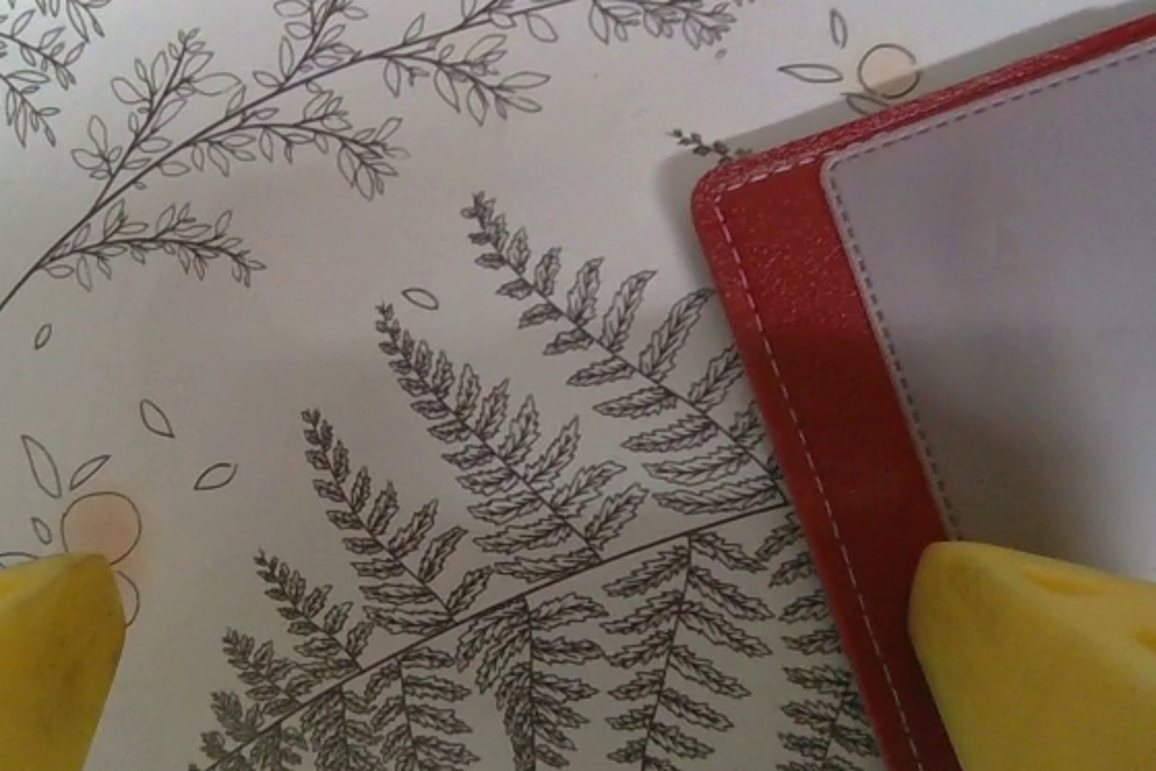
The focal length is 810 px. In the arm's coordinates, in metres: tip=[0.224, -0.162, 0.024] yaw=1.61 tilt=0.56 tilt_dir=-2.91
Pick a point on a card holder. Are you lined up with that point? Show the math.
Card holder: at (933, 267)
Going straight down, the gripper lands at: (528, 558)
Gap right in the image ~ 0.050 m
Gap up in the image ~ 0.037 m
Image right, in the arm's axes = (cos(yaw), sin(yaw)) = (cos(1.61), sin(1.61)) = (-0.039, 0.999)
Image up, in the arm's axes = (-sin(yaw), cos(yaw)) = (-0.999, -0.039)
Move = gap right * image right + gap up * image up = 0.050 * (-0.039, 0.999) + 0.037 * (-0.999, -0.039) = (-0.039, 0.049) m
Goal = tip + move = (0.224, -0.162) + (-0.039, 0.049) = (0.185, -0.113) m
Distance to move = sqrt((-0.039)**2 + 0.049**2) = 0.063 m
Lined up (within 0.02 m)? 0.063 >= 0.02, so no
